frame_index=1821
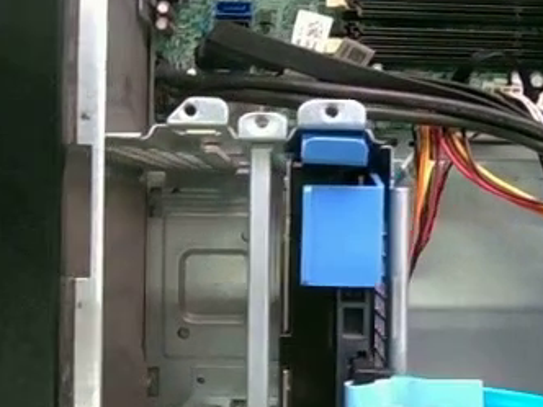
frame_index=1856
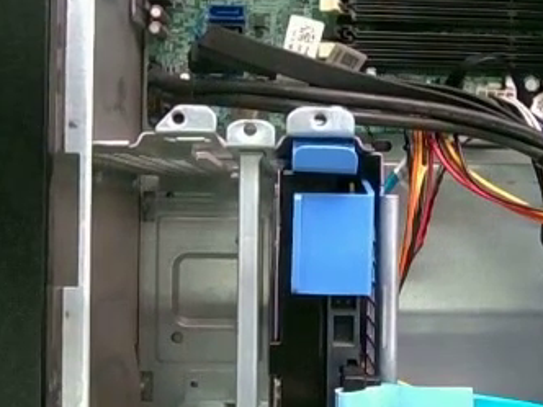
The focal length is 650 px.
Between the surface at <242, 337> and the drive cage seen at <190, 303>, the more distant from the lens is the drive cage seen at <190, 303>.
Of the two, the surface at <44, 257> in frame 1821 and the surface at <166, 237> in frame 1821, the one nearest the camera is the surface at <44, 257> in frame 1821.
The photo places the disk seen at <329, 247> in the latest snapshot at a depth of 16.5 centimeters.
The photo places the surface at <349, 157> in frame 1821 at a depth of 16.3 centimeters.
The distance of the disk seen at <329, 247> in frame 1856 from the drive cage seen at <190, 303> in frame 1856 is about 17.0 centimeters.
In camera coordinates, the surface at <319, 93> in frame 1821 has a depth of 23.8 centimeters.
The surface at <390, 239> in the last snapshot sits 17.3 centimeters from the camera.
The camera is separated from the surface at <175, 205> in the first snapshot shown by 32.3 centimeters.
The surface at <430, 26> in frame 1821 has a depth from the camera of 30.2 centimeters.
